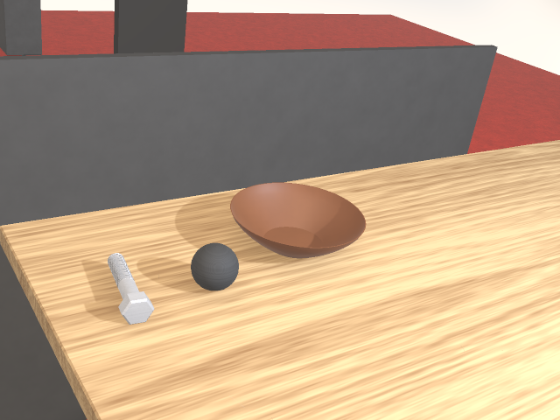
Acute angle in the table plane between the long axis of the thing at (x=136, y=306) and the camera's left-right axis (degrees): 65 deg
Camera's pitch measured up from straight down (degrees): 63 deg
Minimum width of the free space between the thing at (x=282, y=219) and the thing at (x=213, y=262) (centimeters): 4.3 centimetres
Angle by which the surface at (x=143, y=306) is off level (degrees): 89 deg
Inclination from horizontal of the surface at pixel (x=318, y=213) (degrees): 39 deg
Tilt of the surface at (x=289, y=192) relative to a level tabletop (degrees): 51 deg
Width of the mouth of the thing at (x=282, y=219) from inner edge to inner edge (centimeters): 18.2 centimetres
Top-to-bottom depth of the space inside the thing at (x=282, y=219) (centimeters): 4.6 centimetres
